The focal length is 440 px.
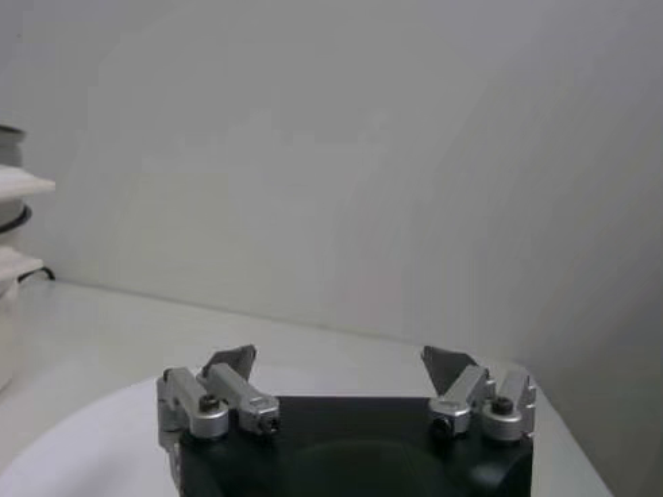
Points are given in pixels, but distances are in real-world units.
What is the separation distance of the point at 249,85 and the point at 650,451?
726 mm

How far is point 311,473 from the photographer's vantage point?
124 mm

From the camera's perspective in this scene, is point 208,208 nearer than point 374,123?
No

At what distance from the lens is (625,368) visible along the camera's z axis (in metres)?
0.586

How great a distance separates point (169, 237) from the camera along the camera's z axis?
59.4 cm

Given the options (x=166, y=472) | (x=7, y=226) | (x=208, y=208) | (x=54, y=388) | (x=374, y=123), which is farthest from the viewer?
(x=208, y=208)

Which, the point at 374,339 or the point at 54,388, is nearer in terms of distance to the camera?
the point at 54,388

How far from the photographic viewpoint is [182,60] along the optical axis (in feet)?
1.792

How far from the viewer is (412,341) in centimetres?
59.9

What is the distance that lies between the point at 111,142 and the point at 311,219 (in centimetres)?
28.4

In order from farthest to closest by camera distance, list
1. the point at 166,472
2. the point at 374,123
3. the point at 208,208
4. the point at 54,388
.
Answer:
the point at 208,208, the point at 374,123, the point at 54,388, the point at 166,472

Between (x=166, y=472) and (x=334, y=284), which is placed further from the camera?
(x=334, y=284)

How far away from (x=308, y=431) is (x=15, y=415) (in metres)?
0.337

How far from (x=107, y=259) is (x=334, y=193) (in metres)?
0.333

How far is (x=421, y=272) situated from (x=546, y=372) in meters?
0.219

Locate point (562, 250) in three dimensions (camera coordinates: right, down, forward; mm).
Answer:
(286, 3, 554)

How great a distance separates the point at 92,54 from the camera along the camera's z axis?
1.818 ft

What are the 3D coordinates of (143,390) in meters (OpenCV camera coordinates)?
(-0.158, 0.120, 0.365)

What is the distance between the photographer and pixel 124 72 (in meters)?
0.555

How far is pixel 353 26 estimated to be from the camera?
51.3cm

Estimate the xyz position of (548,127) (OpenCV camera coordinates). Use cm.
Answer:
(25.3, -14.1, 52.0)

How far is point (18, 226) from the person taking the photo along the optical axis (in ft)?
1.147

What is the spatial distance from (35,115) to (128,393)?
1.433 feet
